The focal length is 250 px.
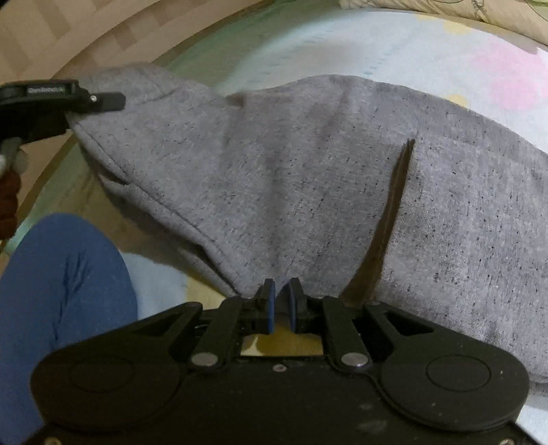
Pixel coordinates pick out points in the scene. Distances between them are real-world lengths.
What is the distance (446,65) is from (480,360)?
1.461ft

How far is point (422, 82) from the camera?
11.11 inches

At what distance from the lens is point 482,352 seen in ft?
0.154

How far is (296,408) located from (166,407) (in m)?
0.027

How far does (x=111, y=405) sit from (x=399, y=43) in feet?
1.882

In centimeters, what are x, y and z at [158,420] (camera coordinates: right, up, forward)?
(-2.5, -3.9, 3.7)

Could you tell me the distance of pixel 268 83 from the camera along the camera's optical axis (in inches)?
15.74

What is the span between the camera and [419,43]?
33.9 cm

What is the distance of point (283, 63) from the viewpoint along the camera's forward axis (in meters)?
0.432

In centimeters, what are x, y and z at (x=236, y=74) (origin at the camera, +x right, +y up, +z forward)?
(-9.6, 33.7, 47.4)

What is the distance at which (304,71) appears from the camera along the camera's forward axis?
387mm

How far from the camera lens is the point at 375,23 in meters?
0.432

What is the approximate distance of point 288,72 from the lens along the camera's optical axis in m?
0.406

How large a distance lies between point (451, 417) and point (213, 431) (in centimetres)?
4.7

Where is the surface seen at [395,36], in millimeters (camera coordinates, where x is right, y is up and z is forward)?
(236, 400, 375)

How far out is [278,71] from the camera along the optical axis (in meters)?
0.418
